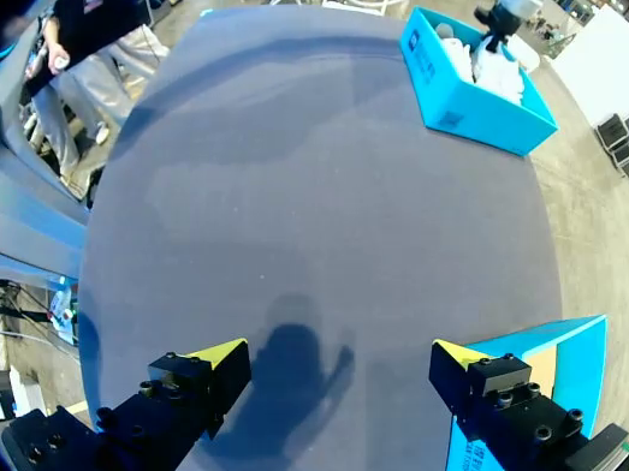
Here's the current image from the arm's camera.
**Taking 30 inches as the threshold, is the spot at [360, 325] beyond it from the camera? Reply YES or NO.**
NO

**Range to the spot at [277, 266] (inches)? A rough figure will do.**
13 inches

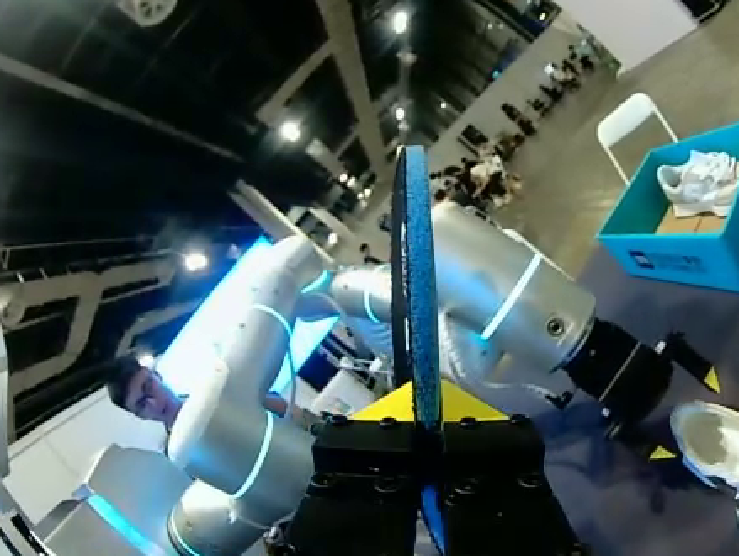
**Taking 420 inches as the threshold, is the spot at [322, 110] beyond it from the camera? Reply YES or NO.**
NO

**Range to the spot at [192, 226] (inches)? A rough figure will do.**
244 inches

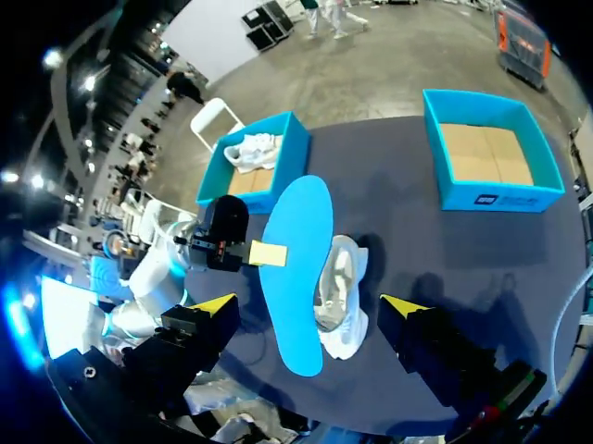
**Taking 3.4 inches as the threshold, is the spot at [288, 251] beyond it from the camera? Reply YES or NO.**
YES

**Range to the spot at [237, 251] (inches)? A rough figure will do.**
9 inches

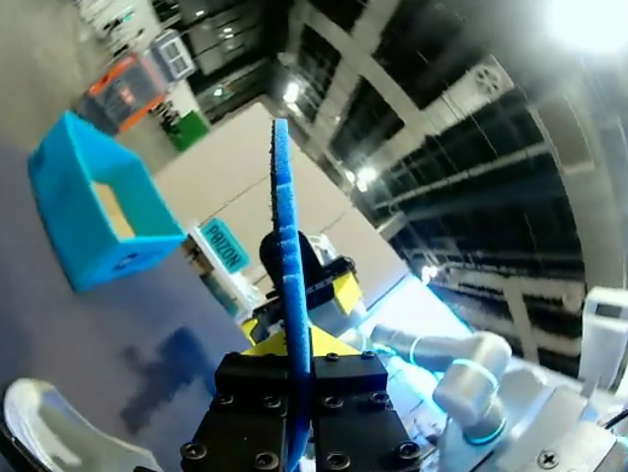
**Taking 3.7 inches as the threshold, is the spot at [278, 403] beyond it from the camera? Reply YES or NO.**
NO

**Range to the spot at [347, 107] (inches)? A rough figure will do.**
225 inches

